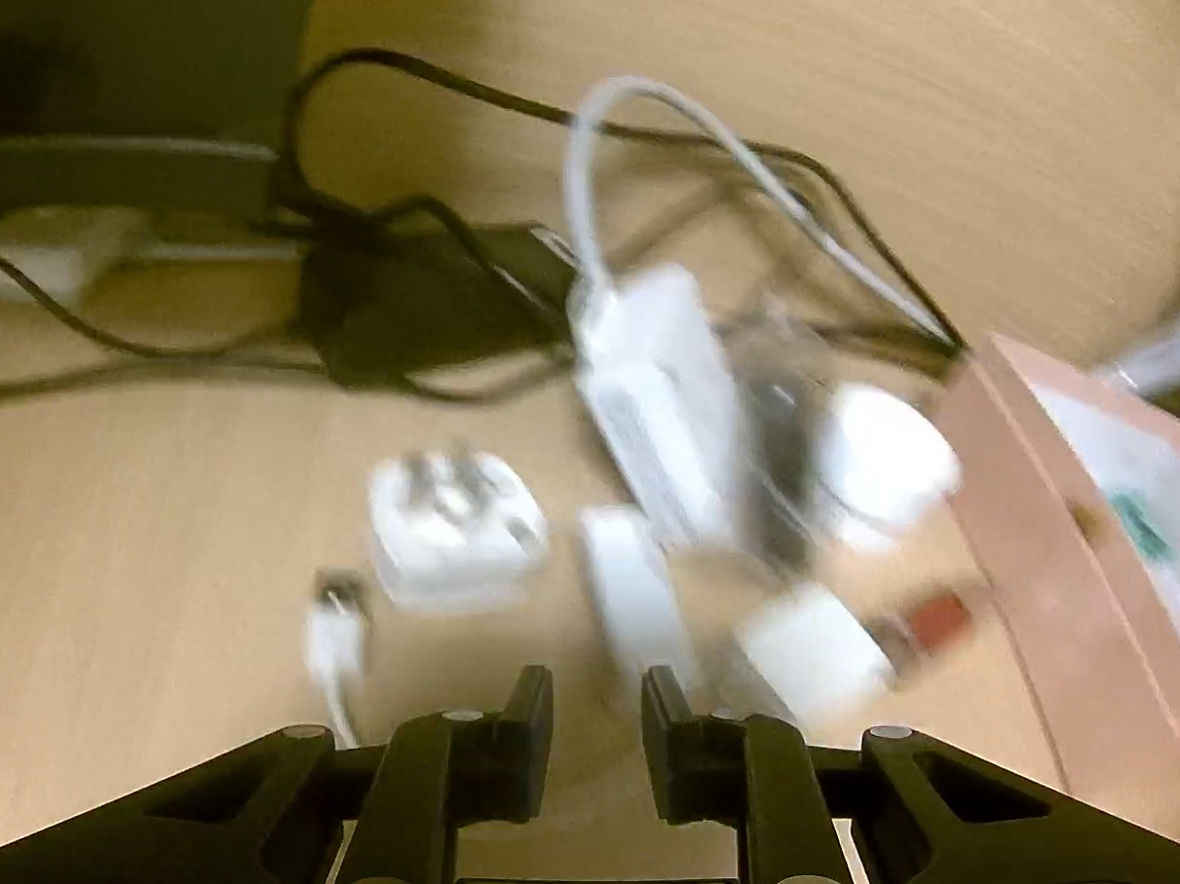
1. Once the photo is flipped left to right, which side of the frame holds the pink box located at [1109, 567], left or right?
left
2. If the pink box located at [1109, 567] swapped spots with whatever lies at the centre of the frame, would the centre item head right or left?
right
